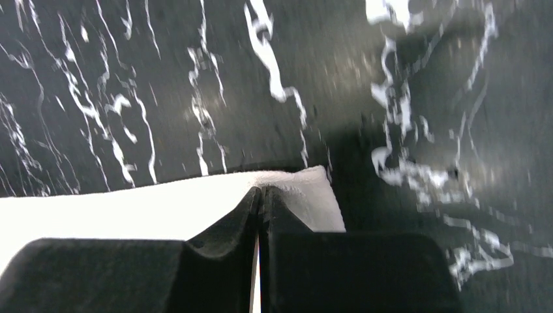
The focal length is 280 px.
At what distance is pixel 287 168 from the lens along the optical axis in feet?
0.477

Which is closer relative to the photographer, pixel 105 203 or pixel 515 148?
pixel 515 148

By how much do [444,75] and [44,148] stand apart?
28.1cm

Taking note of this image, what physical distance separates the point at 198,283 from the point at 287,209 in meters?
0.064

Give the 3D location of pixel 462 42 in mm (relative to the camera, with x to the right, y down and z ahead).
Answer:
(69, -43, 103)

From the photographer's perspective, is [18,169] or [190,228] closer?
[190,228]

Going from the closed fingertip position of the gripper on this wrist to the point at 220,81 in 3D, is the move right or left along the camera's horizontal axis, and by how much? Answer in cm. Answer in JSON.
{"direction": "left", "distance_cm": 2.1}

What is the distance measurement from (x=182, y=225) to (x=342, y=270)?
171 millimetres

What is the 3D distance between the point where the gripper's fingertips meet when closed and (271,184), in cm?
0.7

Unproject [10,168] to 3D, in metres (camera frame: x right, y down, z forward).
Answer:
(-0.243, 0.008, 0.256)

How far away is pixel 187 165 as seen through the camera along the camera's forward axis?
0.563 ft

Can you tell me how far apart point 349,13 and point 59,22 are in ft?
0.609

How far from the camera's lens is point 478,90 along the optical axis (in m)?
0.105

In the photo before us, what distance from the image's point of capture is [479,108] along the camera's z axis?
0.350 feet

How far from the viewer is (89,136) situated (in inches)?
7.89

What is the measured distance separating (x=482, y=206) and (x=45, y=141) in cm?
29.2

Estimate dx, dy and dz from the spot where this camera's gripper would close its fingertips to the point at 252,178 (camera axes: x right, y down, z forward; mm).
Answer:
(-5, -7, 5)

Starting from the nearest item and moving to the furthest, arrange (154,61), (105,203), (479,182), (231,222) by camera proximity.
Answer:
(231,222)
(479,182)
(154,61)
(105,203)

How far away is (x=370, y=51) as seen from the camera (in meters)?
0.116

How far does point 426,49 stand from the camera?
108mm

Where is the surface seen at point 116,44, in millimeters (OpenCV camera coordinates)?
(-96, -69, 168)

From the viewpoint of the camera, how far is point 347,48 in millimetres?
119

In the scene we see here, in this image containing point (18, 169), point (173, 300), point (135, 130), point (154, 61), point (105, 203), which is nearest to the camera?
point (173, 300)

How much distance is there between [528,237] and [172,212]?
184mm

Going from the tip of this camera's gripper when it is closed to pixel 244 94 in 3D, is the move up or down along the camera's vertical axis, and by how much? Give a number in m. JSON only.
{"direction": "up", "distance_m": 0.050}

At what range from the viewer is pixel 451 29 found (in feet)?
0.339
